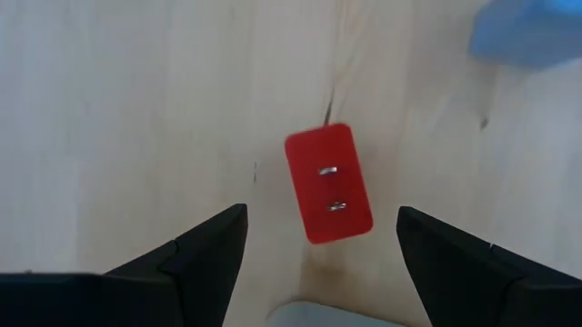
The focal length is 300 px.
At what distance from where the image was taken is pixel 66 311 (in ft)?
0.12

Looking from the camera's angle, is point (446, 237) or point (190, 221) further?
point (190, 221)

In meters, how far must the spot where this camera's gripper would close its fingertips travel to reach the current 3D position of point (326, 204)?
0.02

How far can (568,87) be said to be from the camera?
0.17 meters

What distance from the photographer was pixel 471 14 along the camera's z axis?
16.6 centimetres

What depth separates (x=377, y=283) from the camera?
17.5 centimetres

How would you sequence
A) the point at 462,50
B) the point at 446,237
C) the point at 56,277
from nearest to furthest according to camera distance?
the point at 56,277, the point at 446,237, the point at 462,50

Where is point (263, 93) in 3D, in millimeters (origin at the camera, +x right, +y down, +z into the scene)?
(-18, -44, 175)

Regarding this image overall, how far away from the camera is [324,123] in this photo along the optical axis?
0.17m

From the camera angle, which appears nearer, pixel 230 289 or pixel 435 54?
pixel 230 289

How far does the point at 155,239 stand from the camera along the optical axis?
0.18 meters

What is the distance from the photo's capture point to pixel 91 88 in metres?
0.18

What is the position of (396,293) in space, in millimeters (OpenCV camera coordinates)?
(62, 76, 175)

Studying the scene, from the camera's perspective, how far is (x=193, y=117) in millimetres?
178

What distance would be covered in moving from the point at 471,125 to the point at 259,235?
0.459 ft

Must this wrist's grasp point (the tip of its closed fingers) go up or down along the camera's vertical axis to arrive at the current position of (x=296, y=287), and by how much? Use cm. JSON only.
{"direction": "down", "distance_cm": 5.4}

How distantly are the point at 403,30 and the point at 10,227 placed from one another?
272mm

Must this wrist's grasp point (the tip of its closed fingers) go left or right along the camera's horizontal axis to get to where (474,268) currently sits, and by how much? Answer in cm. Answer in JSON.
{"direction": "right", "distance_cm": 3.1}

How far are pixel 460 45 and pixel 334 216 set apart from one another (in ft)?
0.41

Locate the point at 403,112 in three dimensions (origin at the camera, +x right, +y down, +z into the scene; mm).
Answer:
(64, -32, 170)

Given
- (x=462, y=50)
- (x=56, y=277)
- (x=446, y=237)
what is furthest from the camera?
(x=462, y=50)

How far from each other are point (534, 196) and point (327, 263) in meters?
0.13

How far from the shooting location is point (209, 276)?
0.07 m

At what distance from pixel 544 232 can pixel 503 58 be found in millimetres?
103

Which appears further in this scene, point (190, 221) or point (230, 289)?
point (190, 221)

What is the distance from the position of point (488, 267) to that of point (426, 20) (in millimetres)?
153

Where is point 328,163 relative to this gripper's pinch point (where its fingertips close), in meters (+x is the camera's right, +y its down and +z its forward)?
(0.005, -0.021, 0.018)
